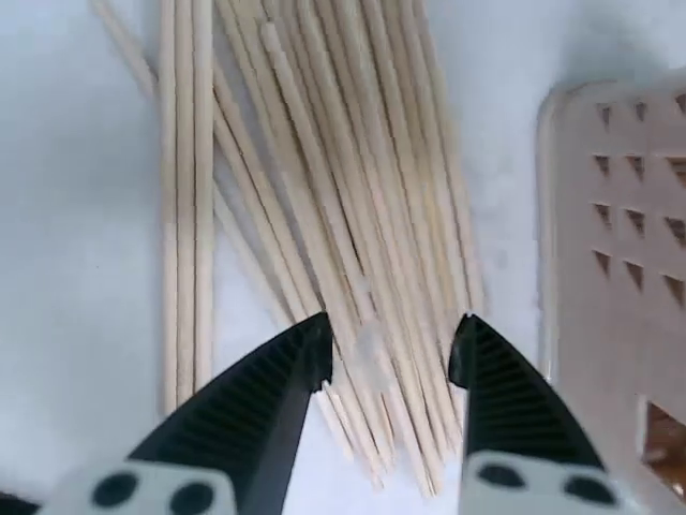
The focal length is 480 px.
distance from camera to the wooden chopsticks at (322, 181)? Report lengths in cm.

roughly 17.8 centimeters

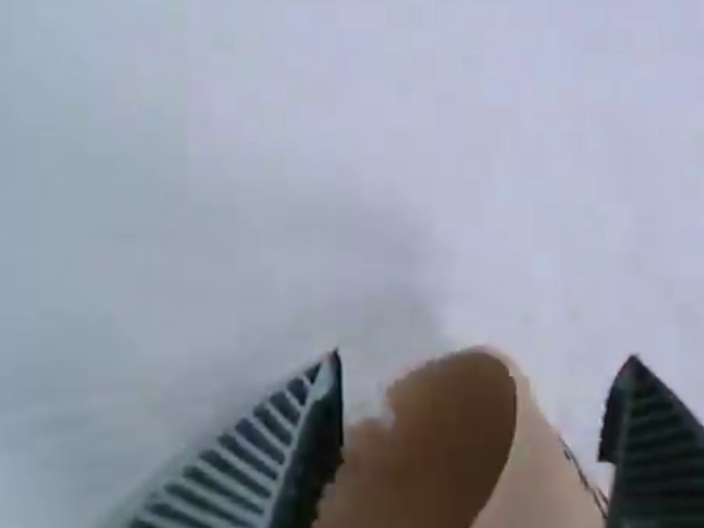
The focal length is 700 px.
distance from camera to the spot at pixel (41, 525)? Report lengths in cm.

roughly 20.8 centimeters

